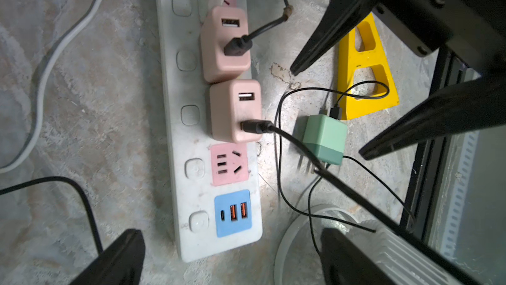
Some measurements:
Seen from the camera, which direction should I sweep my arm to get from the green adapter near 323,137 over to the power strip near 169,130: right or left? left
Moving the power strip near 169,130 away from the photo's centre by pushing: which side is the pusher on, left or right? right
